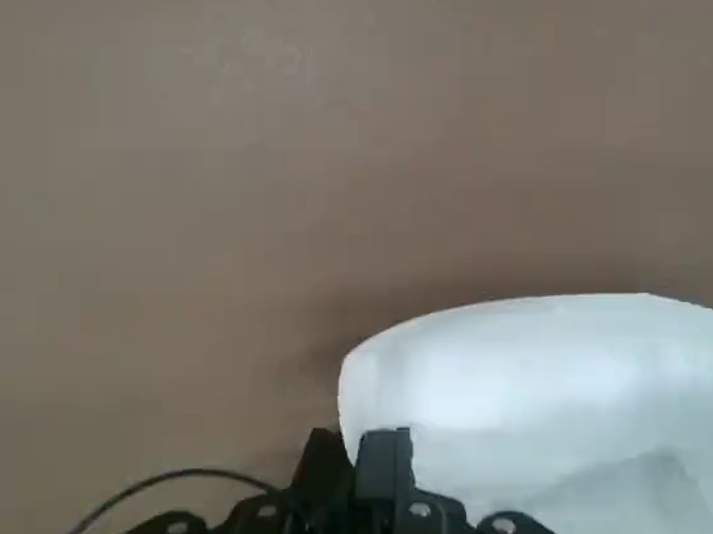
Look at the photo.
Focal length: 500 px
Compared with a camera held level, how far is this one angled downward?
about 79°
